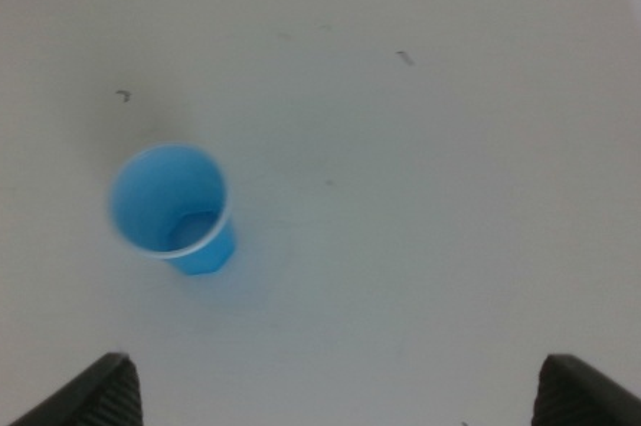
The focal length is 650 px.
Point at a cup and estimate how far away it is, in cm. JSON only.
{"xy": [169, 192], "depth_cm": 40.6}
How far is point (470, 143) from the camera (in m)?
0.448
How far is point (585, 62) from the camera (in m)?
0.463
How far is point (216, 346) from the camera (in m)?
0.412
